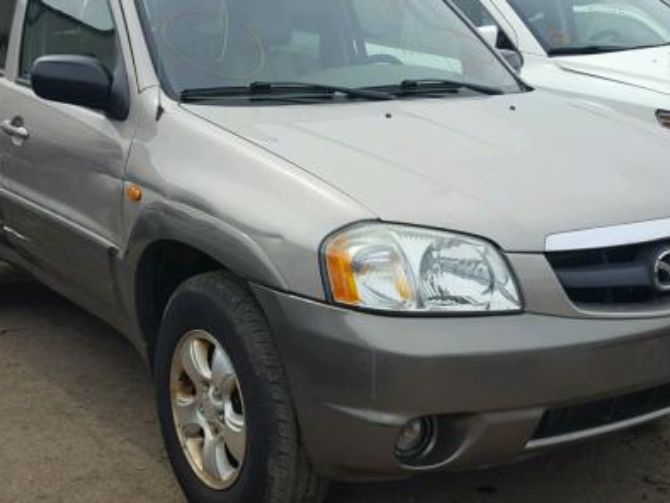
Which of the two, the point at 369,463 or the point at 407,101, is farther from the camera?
the point at 407,101

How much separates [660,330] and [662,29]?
4707 mm

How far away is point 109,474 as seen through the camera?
3.73 metres

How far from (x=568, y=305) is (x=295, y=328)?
729 millimetres

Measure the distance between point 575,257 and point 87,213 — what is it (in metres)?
1.80

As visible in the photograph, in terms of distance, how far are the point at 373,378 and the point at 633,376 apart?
739 millimetres

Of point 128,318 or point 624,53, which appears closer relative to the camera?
point 128,318

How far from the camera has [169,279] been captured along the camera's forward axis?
361 centimetres

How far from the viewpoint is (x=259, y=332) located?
117 inches

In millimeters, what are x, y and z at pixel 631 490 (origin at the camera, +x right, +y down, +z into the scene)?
(1023, 824, 3673)

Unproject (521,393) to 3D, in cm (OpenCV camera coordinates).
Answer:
(48, 37, 276)

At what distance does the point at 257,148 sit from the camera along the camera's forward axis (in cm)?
316

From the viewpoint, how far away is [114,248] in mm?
3661

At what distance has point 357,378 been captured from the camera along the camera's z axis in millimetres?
2725

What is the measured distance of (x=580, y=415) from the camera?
9.71 feet

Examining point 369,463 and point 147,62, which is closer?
point 369,463

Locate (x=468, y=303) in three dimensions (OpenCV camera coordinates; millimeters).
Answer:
(348, 135, 2786)

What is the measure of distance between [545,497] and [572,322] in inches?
40.4

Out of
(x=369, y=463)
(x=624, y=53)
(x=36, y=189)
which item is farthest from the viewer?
(x=624, y=53)

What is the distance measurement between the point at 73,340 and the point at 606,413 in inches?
114

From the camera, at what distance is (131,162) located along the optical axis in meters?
3.56

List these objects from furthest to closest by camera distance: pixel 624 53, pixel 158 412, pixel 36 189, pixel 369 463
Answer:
pixel 624 53, pixel 36 189, pixel 158 412, pixel 369 463

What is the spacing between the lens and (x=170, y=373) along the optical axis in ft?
11.1
